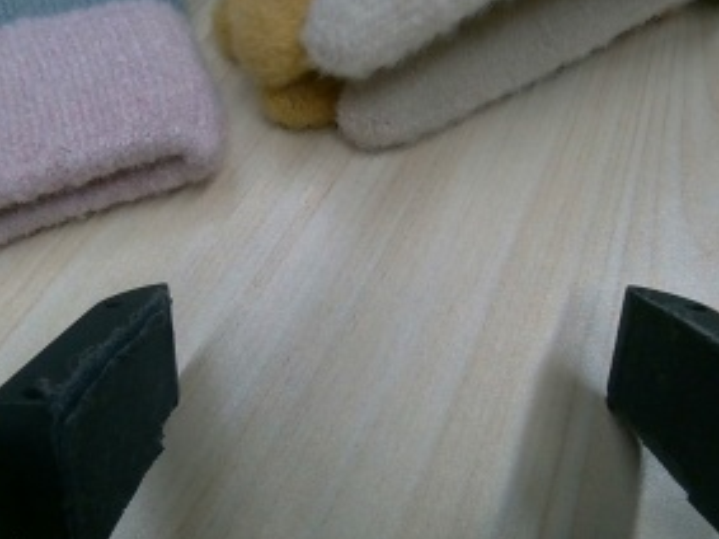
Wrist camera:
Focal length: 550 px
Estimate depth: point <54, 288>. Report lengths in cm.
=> 11.2 cm.
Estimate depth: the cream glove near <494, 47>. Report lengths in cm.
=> 12.7 cm.
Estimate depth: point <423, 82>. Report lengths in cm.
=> 12.5 cm.
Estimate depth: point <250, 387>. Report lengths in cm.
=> 10.3 cm.
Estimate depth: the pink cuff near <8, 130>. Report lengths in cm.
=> 10.8 cm.
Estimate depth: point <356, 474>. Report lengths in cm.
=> 9.6 cm.
